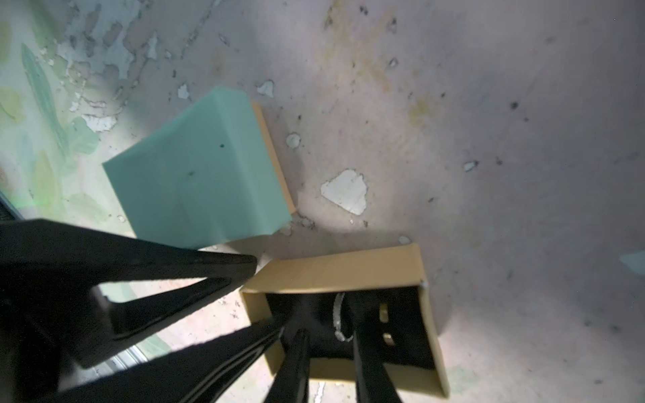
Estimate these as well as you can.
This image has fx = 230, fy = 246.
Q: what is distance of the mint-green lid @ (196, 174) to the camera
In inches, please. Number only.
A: 3.5
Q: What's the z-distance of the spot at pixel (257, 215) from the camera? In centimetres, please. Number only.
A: 8.5
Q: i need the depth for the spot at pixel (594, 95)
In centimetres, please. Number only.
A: 6.7
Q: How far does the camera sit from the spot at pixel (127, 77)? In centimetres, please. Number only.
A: 12.6
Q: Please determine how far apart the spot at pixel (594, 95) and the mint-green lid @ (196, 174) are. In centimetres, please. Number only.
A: 13.3
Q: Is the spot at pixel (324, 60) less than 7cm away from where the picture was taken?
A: no
